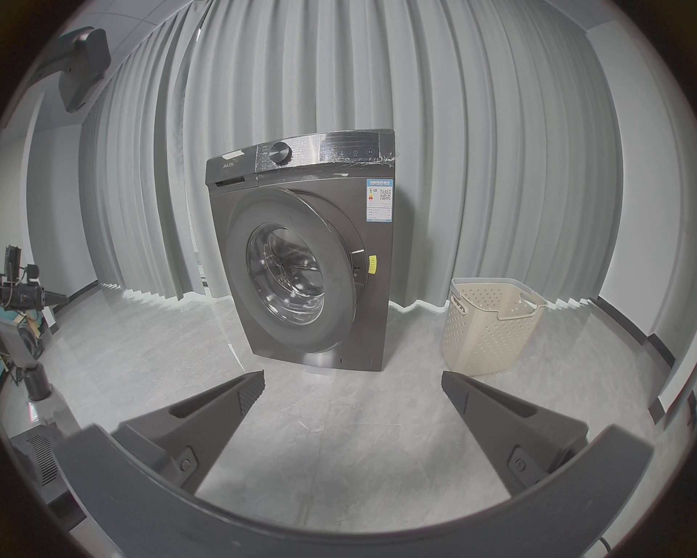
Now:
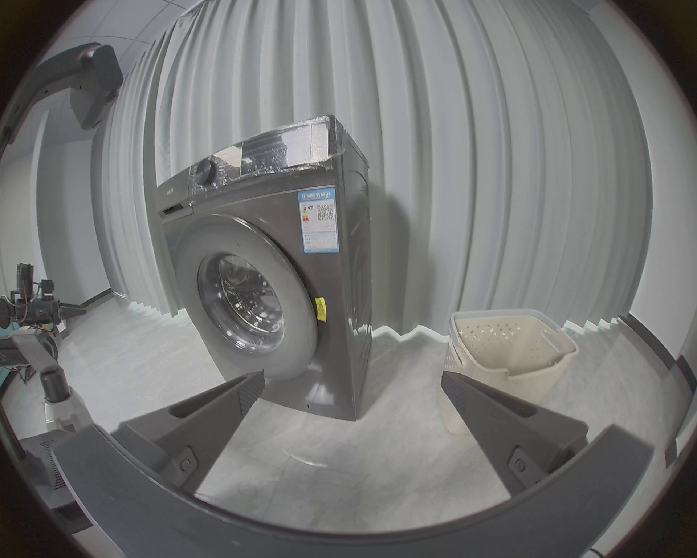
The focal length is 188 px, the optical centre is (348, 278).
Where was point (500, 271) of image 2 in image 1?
[484, 252]
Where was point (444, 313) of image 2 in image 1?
[439, 287]
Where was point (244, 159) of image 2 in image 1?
[322, 148]
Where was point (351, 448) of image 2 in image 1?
[380, 393]
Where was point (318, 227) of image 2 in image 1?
[379, 204]
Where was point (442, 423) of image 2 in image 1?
[448, 369]
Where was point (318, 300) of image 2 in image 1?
[371, 257]
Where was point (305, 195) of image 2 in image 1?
[371, 181]
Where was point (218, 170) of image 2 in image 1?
[293, 152]
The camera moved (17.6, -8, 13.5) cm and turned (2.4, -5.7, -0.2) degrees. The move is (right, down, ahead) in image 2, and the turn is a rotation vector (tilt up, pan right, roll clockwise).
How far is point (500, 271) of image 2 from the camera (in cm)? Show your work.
Match in image 1: (484, 252)
Lens distortion: too large to triangulate
Estimated depth ≈ 76.5 cm
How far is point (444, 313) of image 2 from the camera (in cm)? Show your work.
Match in image 1: (439, 287)
Lens distortion: too large to triangulate
Estimated depth ≈ 90.7 cm
